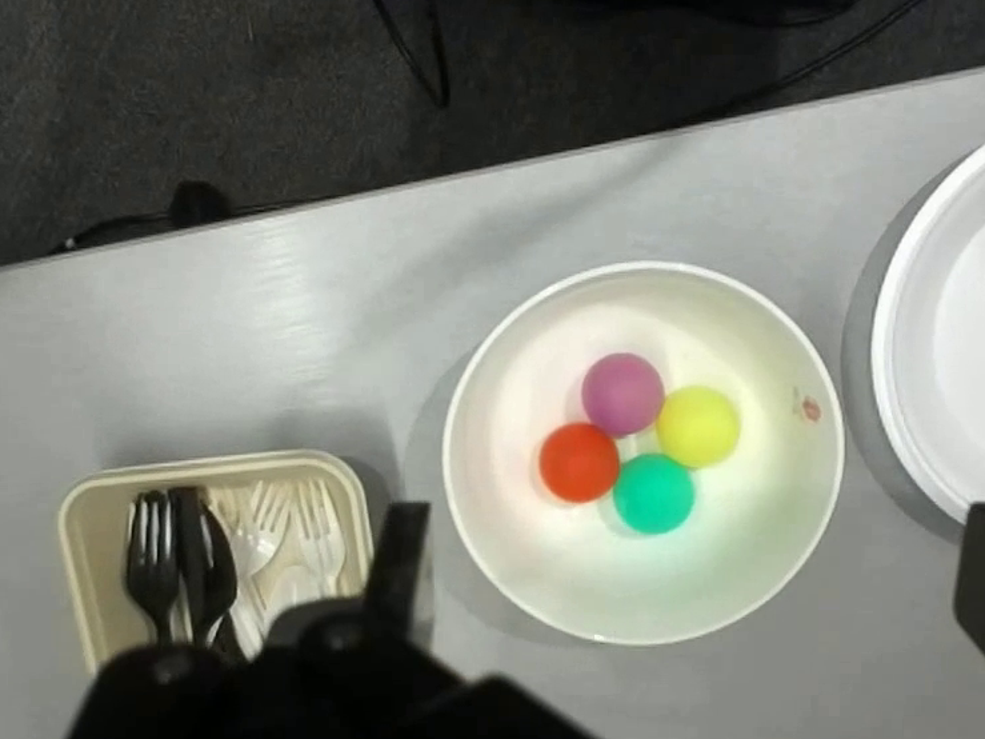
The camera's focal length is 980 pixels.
Find the true width of the green ball at (655,484).
Approx. 0.039 m
Determine the physical width of the yellow ball at (696,418).
Approx. 0.039 m
The pink-purple ball at (620,384) width?
Approx. 0.040 m
How far would I have to move to get from the green ball at (655,484) to the pink-purple ball at (620,384) in a straight line?
Approx. 0.054 m
